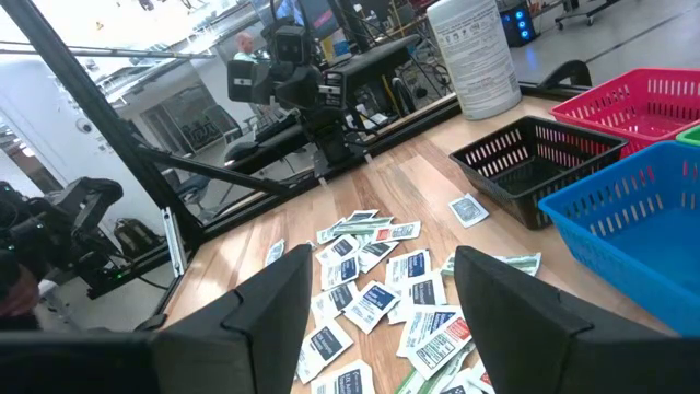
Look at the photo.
Prompt: Which side of the black bin at (540,153) would you tap to send it toward the middle of the picture, right or left?
Response: right

Prompt: After spinning the image half a turn, is the black bin at (540,153) on the left-hand side?
Response: yes

